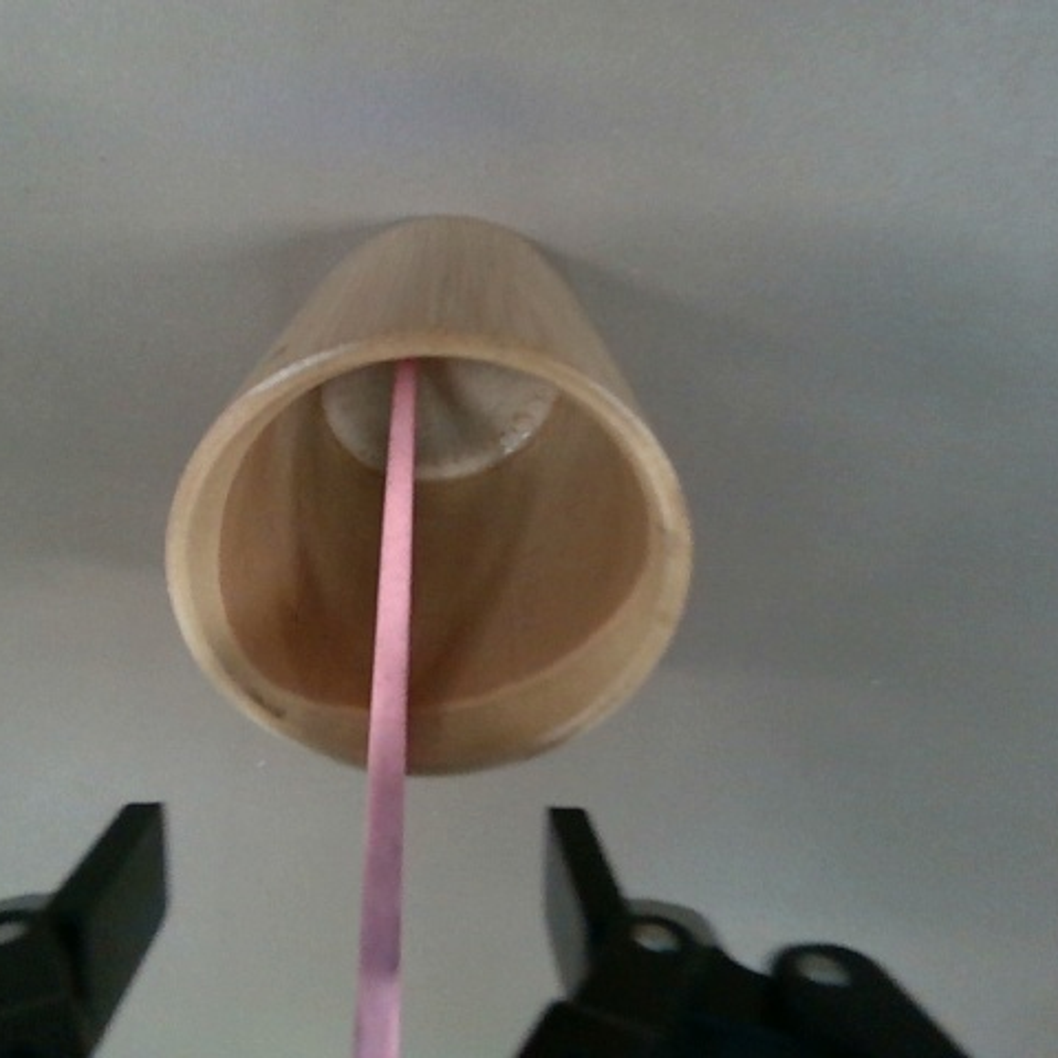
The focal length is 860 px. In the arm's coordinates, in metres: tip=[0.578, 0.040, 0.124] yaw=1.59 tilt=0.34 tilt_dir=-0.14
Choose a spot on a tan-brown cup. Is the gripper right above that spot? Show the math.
Tan-brown cup: pixel (428, 578)
Going straight down, the gripper lands at: (401, 546)
Gap right in the picture ~ 0.011 m
Gap up in the picture ~ 0.026 m (as if seen from straight overhead; perspective puts the point's pixel below the landing spot)
Picture right, in the arm's axes = (cos(yaw), sin(yaw)) = (cos(1.59), sin(1.59)) = (-0.019, 1.000)
Picture up, in the arm's axes = (-sin(yaw), cos(yaw)) = (-1.000, -0.019)
Move = gap right * picture right + gap up * picture up = 0.011 * (-0.019, 1.000) + 0.026 * (-1.000, -0.019) = (-0.026, 0.011) m
Target = tip + move = (0.578, 0.040) + (-0.026, 0.011) = (0.552, 0.051) m
Length of the move = sqrt((-0.026)**2 + 0.011**2) = 0.028 m
Lined up (within 0.02 m)? 0.028 >= 0.02, so no
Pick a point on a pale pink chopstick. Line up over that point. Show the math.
Pale pink chopstick: pixel (395, 662)
Going straight down, the gripper lands at: (401, 546)
Gap right in the picture ~ 0.007 m
Gap up in the picture ~ 0.034 m (as if seen from straight overhead; perspective puts the point's pixel below the landing spot)
Picture right, in the arm's axes = (cos(yaw), sin(yaw)) = (cos(1.59), sin(1.59)) = (-0.019, 1.000)
Picture up, in the arm's axes = (-sin(yaw), cos(yaw)) = (-1.000, -0.019)
Move = gap right * picture right + gap up * picture up = 0.007 * (-0.019, 1.000) + 0.034 * (-1.000, -0.019) = (-0.034, 0.006) m
Target = tip + move = (0.578, 0.040) + (-0.034, 0.006) = (0.544, 0.046) m
Length of the move = sqrt((-0.034)**2 + 0.006**2) = 0.035 m
Lined up before moving (within 0.02 m)? 0.035 >= 0.02, so no
